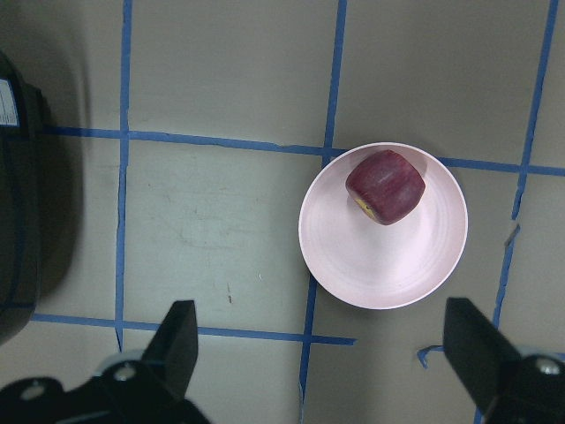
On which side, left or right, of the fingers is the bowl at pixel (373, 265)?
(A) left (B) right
B

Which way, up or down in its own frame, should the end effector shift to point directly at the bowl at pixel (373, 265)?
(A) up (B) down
B

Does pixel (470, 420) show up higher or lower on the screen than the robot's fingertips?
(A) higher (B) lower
B

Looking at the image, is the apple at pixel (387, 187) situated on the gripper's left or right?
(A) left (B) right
B

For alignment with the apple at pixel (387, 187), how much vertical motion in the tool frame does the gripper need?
Up: 0.007 metres.

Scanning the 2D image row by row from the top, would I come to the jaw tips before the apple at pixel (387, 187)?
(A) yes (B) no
B

